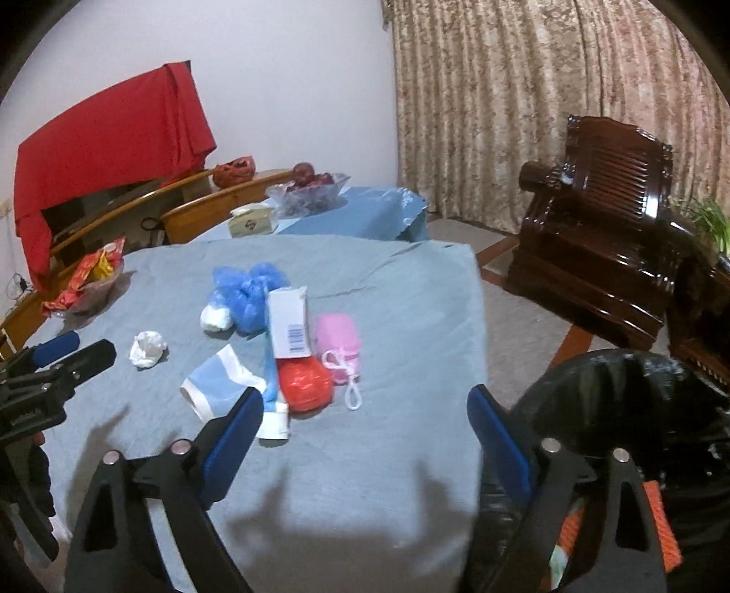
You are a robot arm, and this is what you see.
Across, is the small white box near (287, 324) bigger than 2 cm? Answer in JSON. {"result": true}
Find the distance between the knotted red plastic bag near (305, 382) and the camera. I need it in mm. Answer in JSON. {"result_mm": 218}
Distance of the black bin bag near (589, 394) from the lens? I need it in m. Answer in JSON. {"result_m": 0.201}
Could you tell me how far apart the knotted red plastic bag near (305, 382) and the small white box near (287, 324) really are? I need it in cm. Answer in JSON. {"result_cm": 4.9}
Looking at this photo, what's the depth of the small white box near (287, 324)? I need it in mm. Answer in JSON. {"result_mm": 220}
